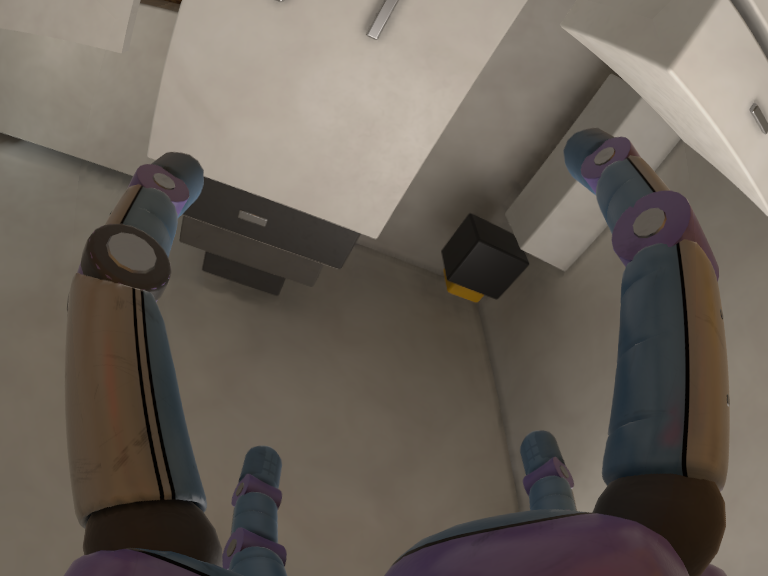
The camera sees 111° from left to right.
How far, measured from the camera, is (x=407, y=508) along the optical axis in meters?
1.57

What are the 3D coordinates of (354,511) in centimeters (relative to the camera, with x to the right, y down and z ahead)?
(-12.2, 92.4, 146.4)

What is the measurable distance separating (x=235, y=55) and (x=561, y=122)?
1.89 metres

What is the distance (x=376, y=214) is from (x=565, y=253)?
119.0cm

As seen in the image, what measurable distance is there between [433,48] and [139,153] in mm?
1765

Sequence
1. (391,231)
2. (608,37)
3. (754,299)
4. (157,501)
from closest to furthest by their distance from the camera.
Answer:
(157,501) → (608,37) → (754,299) → (391,231)

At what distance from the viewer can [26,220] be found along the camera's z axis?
1514 millimetres

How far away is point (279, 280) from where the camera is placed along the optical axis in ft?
5.93

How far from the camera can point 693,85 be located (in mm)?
511

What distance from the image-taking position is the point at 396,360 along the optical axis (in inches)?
85.14

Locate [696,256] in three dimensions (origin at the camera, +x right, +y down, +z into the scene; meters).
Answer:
(0.061, -0.006, 0.061)

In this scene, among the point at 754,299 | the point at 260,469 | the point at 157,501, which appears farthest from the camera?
the point at 754,299

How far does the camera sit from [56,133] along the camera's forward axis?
67.23 inches

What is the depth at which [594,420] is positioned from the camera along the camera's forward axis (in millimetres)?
1609

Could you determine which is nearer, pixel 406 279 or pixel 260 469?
pixel 260 469

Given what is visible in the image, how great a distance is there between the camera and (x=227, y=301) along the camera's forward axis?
74.46 inches

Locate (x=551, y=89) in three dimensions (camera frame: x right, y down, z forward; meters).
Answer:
(0.966, -1.145, 1.957)

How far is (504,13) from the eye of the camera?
3.100 feet

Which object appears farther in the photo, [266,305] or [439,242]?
[439,242]

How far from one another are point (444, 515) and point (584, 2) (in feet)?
6.63

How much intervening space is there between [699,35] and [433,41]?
76.2 cm

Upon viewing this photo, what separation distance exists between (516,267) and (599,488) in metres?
1.23

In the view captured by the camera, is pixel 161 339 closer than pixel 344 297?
Yes
